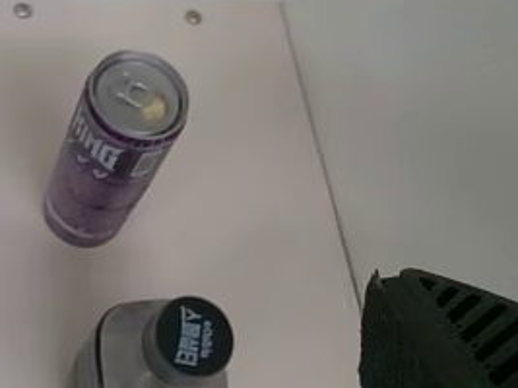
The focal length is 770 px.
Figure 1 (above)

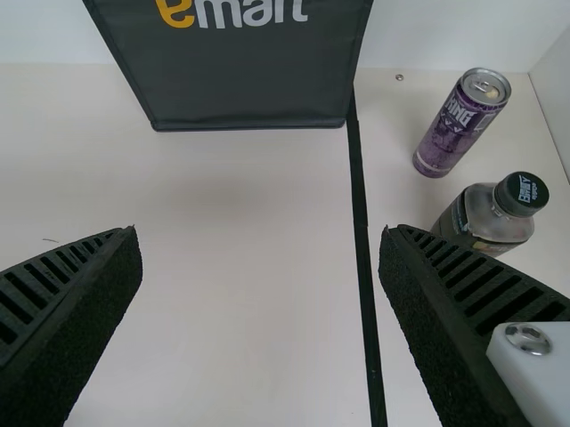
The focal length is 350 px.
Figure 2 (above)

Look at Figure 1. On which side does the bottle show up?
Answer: Left
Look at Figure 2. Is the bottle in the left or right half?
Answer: Right
